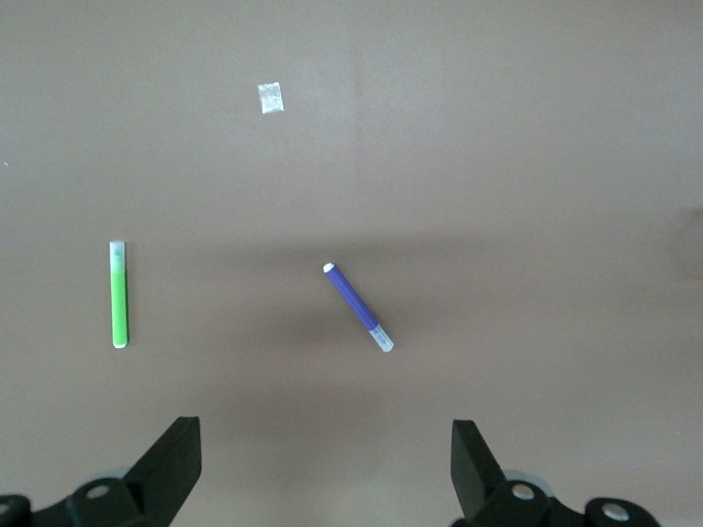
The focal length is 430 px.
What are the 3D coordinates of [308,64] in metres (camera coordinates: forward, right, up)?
(0.460, -0.051, 0.221)

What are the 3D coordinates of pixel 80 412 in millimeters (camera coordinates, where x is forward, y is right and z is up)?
(553, -360, -189)

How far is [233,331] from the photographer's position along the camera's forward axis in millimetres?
531

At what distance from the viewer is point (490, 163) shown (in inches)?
19.17

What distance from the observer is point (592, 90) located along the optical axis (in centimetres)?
46.9

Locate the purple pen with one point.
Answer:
(359, 305)

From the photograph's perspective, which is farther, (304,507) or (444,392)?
(304,507)

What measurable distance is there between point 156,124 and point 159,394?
33.5cm

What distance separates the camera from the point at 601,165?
1.603 ft

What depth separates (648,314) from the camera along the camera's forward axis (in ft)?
1.75

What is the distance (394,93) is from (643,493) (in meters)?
0.64

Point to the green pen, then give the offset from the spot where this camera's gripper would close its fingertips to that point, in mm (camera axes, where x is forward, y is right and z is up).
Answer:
[119, 292], offset (343, -272, 33)

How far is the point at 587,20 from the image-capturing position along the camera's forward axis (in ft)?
1.48

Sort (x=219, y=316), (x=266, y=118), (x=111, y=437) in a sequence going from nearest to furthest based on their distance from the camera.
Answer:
(x=266, y=118) < (x=219, y=316) < (x=111, y=437)

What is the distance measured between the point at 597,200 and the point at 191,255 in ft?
1.59

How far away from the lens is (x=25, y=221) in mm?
493

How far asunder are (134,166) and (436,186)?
0.35m

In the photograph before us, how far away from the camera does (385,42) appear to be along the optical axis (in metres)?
0.46
